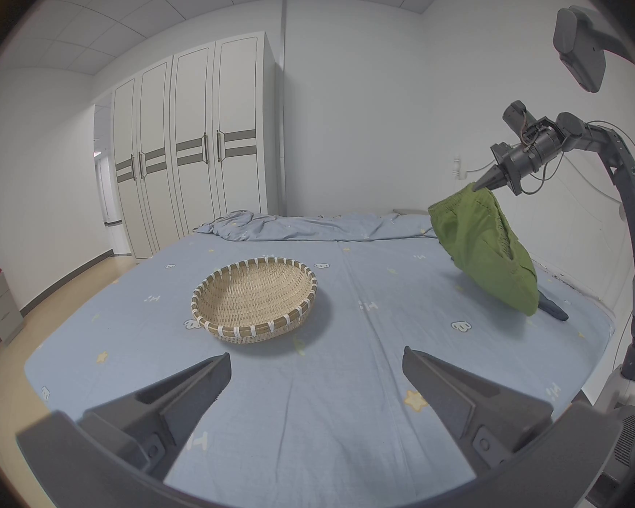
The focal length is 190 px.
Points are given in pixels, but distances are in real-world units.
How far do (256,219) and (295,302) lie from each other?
0.859 meters

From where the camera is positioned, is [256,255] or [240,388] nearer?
[240,388]

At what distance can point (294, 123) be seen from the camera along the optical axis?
1580mm

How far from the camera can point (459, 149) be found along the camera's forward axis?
1208 millimetres

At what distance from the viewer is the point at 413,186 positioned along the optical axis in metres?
1.862

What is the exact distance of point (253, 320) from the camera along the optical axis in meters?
0.393

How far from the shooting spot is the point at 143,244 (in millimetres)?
1442

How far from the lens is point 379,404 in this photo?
8.50 inches

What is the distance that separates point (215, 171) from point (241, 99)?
0.567 meters

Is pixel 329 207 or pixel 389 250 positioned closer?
pixel 389 250

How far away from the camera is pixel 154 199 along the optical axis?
1291 millimetres

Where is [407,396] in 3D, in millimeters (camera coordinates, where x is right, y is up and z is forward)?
(136, -213, 222)

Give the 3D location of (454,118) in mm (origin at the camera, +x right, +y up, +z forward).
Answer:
(1171, 1173, 1184)

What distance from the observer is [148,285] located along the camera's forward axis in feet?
1.643

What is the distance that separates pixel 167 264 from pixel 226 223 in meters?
0.453

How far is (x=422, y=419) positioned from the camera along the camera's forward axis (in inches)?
7.16

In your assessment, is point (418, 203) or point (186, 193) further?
point (418, 203)

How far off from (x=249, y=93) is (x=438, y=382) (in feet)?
5.440

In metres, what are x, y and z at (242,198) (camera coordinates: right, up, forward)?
(-0.569, 0.432, 1.359)

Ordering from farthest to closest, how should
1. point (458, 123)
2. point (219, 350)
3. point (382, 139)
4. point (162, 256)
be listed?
point (382, 139) > point (458, 123) > point (162, 256) > point (219, 350)

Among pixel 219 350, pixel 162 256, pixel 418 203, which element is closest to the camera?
pixel 219 350

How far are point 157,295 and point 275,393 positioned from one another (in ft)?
1.565

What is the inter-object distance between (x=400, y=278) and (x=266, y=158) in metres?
1.284
